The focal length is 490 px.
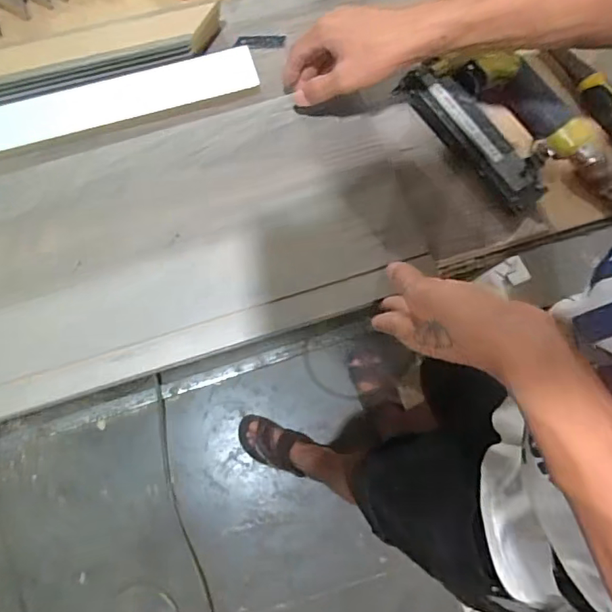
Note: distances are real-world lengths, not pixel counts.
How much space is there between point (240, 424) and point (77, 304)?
2.943 ft

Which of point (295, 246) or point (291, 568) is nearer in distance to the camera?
point (295, 246)

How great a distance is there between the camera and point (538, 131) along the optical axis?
53.0 centimetres

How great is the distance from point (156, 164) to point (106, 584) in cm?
108.0

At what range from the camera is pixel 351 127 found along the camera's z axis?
50.1 centimetres

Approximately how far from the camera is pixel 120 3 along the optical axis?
54.8 centimetres

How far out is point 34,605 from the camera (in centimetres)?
107.0

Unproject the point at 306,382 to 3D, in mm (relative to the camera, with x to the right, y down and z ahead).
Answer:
(-2, 198, 1296)

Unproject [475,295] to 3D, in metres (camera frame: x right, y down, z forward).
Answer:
(0.107, -0.008, 0.325)

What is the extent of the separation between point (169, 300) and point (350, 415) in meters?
0.92

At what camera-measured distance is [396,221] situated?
480 mm

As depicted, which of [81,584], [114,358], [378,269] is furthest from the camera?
[81,584]

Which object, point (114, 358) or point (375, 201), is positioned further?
point (375, 201)

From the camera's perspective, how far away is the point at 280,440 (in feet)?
3.98

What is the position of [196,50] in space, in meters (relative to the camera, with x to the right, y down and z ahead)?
(-0.114, -0.267, 0.489)

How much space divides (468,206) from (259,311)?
234 mm

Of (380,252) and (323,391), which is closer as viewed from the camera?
(380,252)

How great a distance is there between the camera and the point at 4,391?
15.78 inches

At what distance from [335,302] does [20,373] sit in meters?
0.29

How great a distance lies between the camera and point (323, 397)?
128.9 centimetres

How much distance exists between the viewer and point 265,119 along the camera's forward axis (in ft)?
1.61

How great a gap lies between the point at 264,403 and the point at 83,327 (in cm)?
89.2

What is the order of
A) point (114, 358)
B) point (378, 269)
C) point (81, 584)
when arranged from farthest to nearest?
point (81, 584) > point (378, 269) > point (114, 358)
